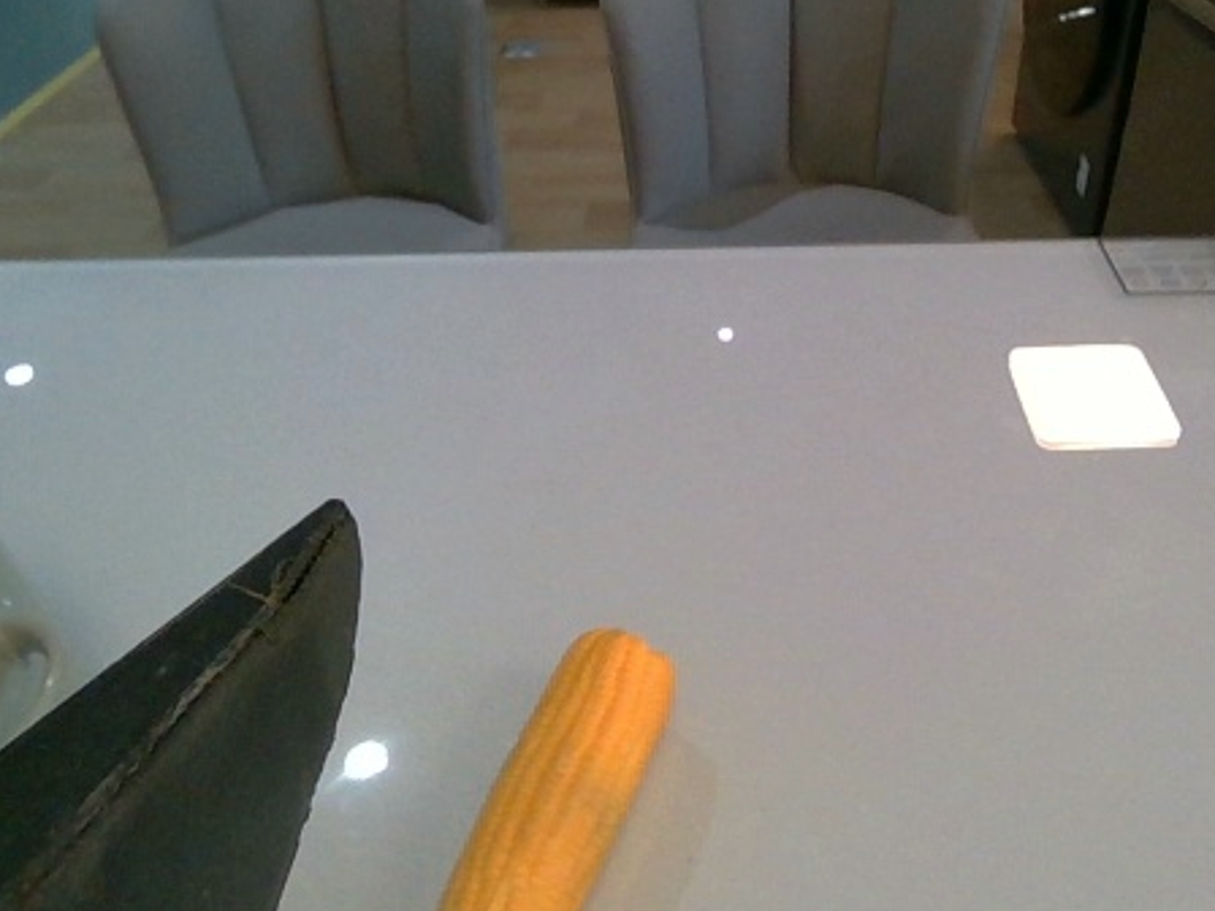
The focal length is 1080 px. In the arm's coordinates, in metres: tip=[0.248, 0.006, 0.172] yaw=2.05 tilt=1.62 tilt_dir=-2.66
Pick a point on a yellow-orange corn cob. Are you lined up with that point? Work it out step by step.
Yellow-orange corn cob: at (560, 782)
Spot straight below the gripper: below the picture
Gap right in the picture ≈ -0.074 m
Gap up in the picture ≈ 0.190 m
Picture right, in the arm's axes = (cos(yaw), sin(yaw)) = (cos(2.05), sin(2.05)) = (-0.461, 0.887)
Picture up, in the arm's axes = (-sin(yaw), cos(yaw)) = (-0.887, -0.461)
Move = gap right * picture right + gap up * picture up = -0.074 * (-0.461, 0.887) + 0.190 * (-0.887, -0.461) = (-0.134, -0.153) m
Goal = tip + move = (0.248, 0.006) + (-0.134, -0.153) = (0.114, -0.147) m
Distance to move = sqrt((-0.134)^2 + (-0.153)^2) = 0.203 m
Lined up (within 0.02 m)? 0.203 >= 0.02, so no
